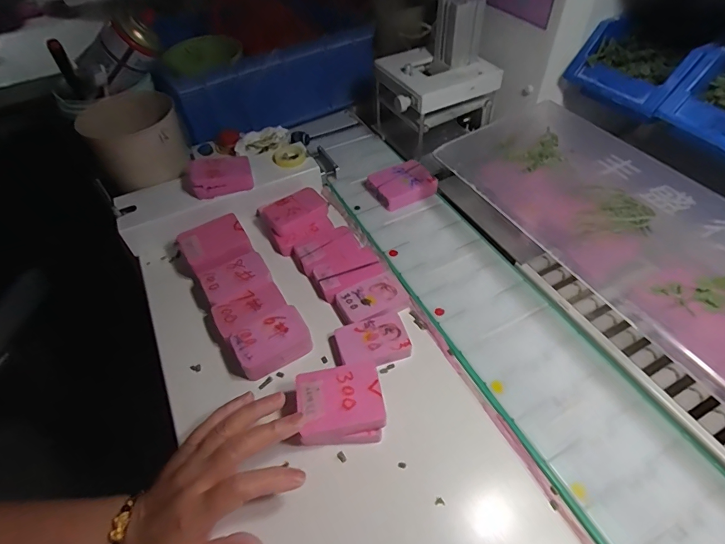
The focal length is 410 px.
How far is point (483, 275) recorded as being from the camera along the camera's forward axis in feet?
1.516

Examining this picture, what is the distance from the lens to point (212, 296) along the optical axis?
439 millimetres

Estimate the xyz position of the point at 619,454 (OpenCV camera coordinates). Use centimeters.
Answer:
(21.0, 14.9, 33.8)

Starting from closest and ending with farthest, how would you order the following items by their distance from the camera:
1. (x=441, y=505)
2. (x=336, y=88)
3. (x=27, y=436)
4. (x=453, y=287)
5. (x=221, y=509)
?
(x=221, y=509), (x=441, y=505), (x=453, y=287), (x=336, y=88), (x=27, y=436)

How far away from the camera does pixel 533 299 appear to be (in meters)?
0.439

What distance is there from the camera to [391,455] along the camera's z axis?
1.156 feet

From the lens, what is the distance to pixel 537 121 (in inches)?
19.02

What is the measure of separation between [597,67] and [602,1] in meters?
0.068

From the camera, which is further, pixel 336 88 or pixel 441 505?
pixel 336 88

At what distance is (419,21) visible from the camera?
708 millimetres

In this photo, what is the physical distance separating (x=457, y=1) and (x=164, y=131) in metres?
0.395

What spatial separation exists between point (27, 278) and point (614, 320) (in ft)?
3.568

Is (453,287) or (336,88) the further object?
(336,88)

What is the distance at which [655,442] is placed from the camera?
1.117 feet

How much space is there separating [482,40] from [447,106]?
3.94 inches

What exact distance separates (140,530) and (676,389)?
0.466m

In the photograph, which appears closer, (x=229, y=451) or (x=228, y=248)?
(x=229, y=451)

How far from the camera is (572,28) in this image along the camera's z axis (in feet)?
1.578

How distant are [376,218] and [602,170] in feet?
0.831

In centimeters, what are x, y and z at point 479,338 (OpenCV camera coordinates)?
(11.6, 6.5, 41.0)

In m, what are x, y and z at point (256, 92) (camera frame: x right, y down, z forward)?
(-0.161, -0.271, 0.627)

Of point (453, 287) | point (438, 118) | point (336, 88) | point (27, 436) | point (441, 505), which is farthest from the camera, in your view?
point (27, 436)

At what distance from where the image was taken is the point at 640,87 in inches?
17.45
